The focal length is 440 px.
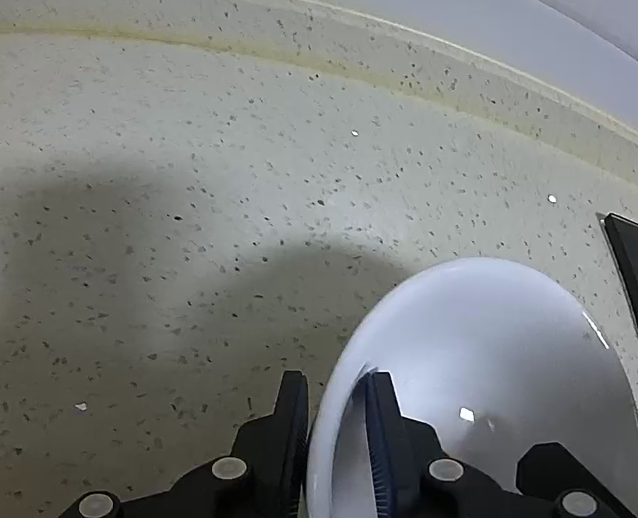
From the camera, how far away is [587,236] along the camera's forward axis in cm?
25.8

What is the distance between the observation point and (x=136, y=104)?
213mm

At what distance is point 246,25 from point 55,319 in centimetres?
20.2

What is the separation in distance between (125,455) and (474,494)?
0.367 ft

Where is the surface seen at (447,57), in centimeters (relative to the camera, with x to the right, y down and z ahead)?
(8.2, -13.1, 25.7)

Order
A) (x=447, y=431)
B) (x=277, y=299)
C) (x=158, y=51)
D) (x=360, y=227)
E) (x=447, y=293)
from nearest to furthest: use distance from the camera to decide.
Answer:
(x=447, y=293)
(x=447, y=431)
(x=277, y=299)
(x=360, y=227)
(x=158, y=51)

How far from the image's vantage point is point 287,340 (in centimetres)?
16.6

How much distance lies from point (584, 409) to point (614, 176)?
0.906 ft

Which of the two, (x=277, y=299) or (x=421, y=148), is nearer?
(x=277, y=299)

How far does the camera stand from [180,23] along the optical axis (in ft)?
0.79

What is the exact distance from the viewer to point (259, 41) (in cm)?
25.3

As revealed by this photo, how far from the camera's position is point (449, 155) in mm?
256

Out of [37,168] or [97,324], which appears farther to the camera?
[37,168]

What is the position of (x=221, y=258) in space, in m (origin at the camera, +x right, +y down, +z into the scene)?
(-0.040, 0.000, 0.178)

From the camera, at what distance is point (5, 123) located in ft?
0.60

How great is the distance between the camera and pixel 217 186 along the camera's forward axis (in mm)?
198

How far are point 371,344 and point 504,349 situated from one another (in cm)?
5.6

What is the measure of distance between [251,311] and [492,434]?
10.2cm

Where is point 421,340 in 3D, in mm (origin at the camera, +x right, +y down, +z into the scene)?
(31, 25, 131)

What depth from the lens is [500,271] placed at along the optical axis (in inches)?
4.76

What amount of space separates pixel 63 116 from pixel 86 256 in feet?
0.30

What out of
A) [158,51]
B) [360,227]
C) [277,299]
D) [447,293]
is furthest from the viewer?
[158,51]

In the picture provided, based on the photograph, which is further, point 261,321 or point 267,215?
point 267,215
